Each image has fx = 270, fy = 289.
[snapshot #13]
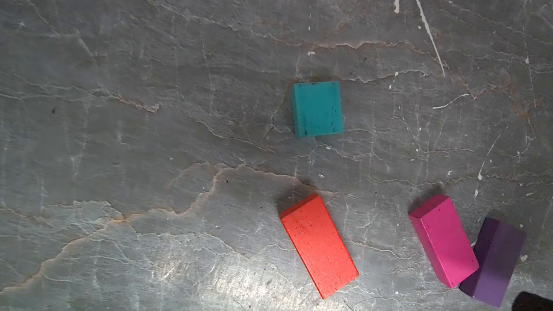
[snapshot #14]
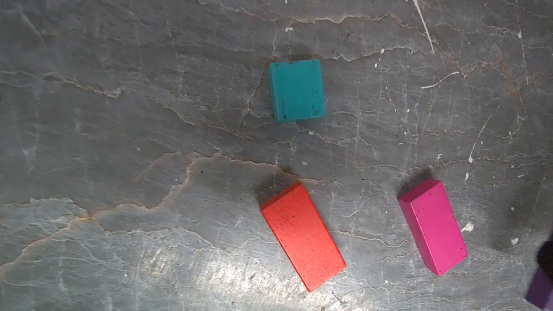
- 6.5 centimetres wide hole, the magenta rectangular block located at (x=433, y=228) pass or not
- yes
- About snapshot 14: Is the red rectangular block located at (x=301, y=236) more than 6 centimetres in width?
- no
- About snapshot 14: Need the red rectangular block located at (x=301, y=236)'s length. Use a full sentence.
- The estimated length of the red rectangular block located at (x=301, y=236) is 6.1 centimetres.
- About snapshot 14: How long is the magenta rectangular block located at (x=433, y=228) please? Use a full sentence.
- The longest visible dimension of the magenta rectangular block located at (x=433, y=228) is 6.3 centimetres.
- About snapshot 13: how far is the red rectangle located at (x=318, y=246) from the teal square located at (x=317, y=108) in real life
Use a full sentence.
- The straight-line distance between the teal square located at (x=317, y=108) and the red rectangle located at (x=318, y=246) is 8.2 centimetres.
